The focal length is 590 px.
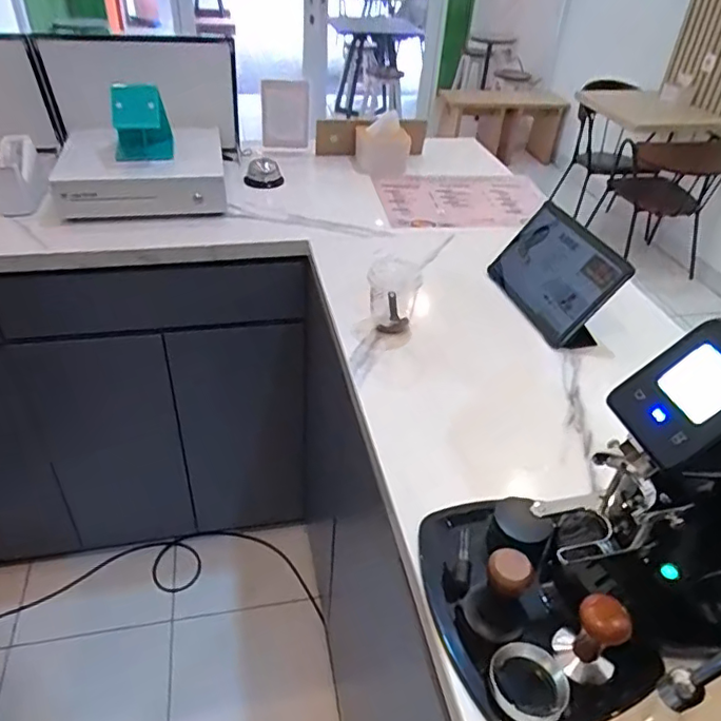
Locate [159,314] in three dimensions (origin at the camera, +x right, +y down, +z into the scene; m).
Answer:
(-0.408, -0.093, 1.206)

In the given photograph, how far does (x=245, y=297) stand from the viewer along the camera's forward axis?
1.224m

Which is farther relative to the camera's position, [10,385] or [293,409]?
[293,409]

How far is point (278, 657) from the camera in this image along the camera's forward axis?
146.6cm

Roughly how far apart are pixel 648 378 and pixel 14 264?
102.6cm

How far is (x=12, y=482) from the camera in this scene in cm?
139.2

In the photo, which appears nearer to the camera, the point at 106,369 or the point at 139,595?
the point at 106,369

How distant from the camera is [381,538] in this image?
1.538 meters

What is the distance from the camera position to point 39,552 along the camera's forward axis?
1.547 m

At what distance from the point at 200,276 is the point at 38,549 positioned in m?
0.915

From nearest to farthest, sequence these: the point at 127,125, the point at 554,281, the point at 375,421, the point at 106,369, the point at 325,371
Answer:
the point at 375,421 → the point at 554,281 → the point at 127,125 → the point at 106,369 → the point at 325,371

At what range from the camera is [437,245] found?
47.36 inches

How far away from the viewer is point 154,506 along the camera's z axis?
1579 millimetres

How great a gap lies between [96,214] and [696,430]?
42.32 inches

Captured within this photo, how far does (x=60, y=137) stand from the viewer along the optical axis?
4.408ft

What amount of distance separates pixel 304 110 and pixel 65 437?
995 mm

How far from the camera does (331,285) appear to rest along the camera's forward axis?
1156 millimetres

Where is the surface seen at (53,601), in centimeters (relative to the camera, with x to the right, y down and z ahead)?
(-78.0, 61.1, 150.6)

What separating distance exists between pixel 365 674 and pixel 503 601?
0.980 meters

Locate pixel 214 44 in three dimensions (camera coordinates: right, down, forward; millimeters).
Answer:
(-312, -675, 1270)

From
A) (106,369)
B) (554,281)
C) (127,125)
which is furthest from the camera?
(106,369)

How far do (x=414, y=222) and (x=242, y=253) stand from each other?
38.1 centimetres
